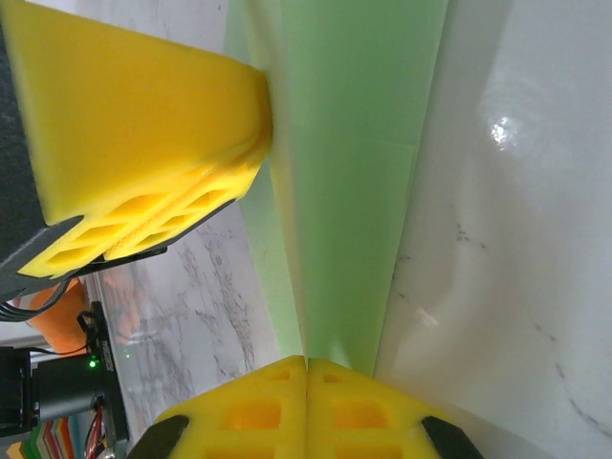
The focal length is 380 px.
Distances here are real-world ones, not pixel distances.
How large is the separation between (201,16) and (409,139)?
0.455ft

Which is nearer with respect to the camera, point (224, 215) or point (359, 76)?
point (359, 76)

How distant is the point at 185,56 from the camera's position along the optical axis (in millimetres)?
63

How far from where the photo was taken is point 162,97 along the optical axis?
0.202 feet

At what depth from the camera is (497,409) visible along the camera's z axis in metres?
0.063

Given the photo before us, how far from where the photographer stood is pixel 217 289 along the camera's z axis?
16.1 cm

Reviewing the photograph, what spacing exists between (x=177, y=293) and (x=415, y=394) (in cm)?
16.2

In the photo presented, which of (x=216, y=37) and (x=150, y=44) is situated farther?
(x=216, y=37)

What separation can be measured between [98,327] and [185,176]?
0.465 m

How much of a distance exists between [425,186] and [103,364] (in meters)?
0.446

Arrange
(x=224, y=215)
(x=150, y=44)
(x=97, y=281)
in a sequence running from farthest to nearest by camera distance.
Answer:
(x=97, y=281) > (x=224, y=215) > (x=150, y=44)

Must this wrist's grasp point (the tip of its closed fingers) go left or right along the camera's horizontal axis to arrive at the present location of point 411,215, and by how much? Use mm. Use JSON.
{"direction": "right", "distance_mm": 21}

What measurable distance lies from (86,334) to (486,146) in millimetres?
528

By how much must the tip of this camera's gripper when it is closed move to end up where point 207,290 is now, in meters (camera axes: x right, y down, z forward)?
(-0.045, -0.010, 0.078)

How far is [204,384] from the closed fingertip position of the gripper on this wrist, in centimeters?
10.6

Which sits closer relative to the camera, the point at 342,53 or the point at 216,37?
the point at 342,53

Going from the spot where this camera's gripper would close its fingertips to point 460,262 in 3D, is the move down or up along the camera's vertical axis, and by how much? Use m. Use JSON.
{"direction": "up", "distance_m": 0.031}

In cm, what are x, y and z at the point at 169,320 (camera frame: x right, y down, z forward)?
(-8.1, 5.2, 22.3)

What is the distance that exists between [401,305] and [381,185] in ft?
0.084

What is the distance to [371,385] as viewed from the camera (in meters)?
0.075

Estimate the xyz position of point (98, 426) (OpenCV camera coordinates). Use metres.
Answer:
(-0.220, 0.206, 0.396)

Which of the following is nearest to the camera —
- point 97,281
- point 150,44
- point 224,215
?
point 150,44

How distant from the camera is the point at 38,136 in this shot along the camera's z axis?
0.057 metres

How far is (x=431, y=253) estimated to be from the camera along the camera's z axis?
7.3 cm

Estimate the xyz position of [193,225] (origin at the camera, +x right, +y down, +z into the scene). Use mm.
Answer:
(-33, -2, 110)

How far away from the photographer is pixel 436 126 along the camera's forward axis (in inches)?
2.81

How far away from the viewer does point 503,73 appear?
0.061 meters
